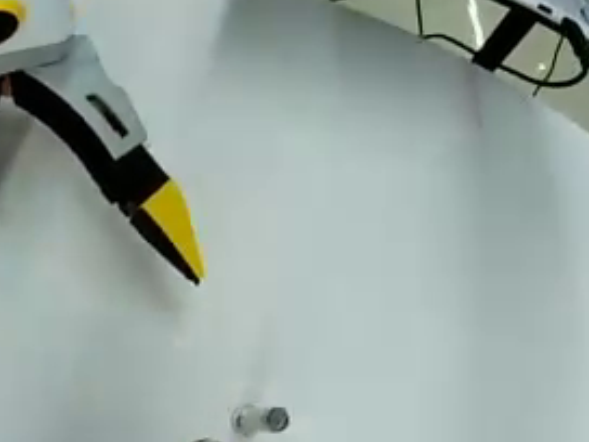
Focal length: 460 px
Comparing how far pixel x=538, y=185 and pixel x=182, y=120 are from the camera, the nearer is pixel x=182, y=120.
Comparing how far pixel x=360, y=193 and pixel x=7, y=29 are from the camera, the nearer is pixel x=7, y=29.
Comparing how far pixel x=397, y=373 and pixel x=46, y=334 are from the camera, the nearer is pixel x=46, y=334.
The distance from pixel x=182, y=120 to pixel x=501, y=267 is 0.262 meters.
